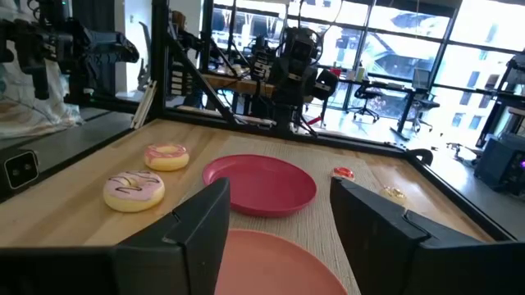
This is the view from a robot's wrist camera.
How far in the gripper's pointing direction does the yellow donut at pixel <166, 156> lie beyond the fingertips (centimetres)? 35.1
Looking down from my wrist, is the yellow donut at pixel <166, 156> off to my left? yes
